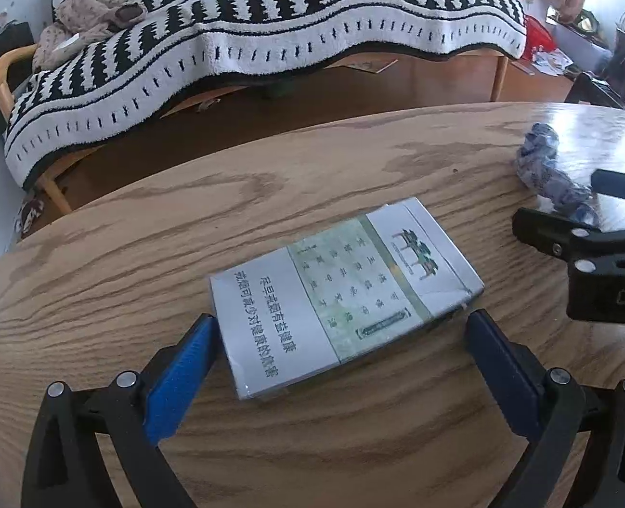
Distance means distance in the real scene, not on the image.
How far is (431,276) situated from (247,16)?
0.64 meters

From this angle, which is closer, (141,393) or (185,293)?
(141,393)

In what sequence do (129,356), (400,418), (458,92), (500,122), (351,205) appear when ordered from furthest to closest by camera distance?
(458,92) → (500,122) → (351,205) → (129,356) → (400,418)

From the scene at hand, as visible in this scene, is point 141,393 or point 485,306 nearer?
point 141,393

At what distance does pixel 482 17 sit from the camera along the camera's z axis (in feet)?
1.82

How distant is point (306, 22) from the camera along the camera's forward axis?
1.646ft

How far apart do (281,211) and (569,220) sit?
0.462 ft

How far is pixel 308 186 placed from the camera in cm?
16.1

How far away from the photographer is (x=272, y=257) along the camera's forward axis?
0.402 feet

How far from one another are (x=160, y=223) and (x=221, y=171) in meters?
0.05

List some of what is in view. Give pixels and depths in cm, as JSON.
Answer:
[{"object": "wrapper", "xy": [551, 162], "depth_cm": 12.3}, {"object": "round wooden table", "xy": [156, 229], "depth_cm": 15.6}, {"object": "flat silver cigarette box", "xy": [344, 297], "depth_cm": 11.0}]

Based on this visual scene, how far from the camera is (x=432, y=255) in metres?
0.11

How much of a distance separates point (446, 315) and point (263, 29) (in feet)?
2.11

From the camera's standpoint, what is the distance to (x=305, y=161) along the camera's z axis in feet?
0.56

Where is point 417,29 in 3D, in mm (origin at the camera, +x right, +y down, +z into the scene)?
(257, -571, 562)

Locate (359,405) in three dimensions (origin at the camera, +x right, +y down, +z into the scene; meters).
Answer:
(0.016, 0.058, 0.101)

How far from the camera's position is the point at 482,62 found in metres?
1.23

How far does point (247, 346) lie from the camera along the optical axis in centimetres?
10.2
